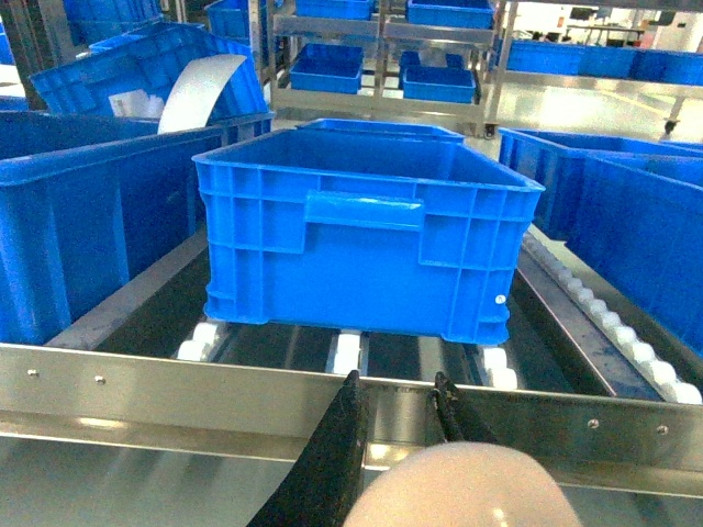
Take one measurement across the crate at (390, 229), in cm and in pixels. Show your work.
Real size ≈ 28.4 cm
Endpoints: (207, 212), (521, 242)
Size in pixels = √((521 - 207)² + (242 - 212)²) = 315 px
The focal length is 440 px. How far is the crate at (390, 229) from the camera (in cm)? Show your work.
Depth = focal length × real size / size in pixels = 440 × 28.4 / 315 = 39.7 cm
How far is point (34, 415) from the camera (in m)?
0.37
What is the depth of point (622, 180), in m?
0.62
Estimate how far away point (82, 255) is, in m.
0.40
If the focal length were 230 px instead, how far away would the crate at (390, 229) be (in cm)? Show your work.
Depth = focal length × real size / size in pixels = 230 × 28.4 / 315 = 20.7 cm
